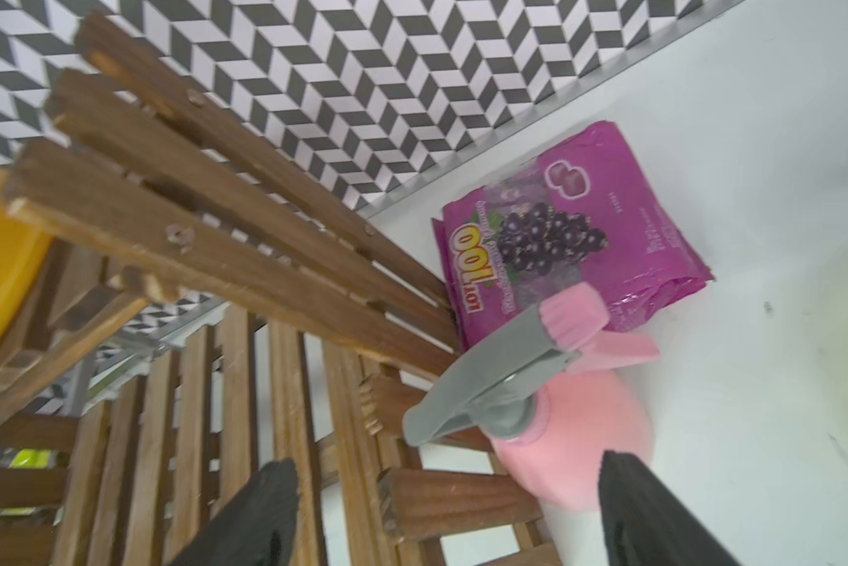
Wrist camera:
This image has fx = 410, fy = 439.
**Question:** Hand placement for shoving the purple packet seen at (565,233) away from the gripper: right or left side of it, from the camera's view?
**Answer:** left

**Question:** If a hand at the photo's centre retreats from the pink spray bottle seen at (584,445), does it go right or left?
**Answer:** left

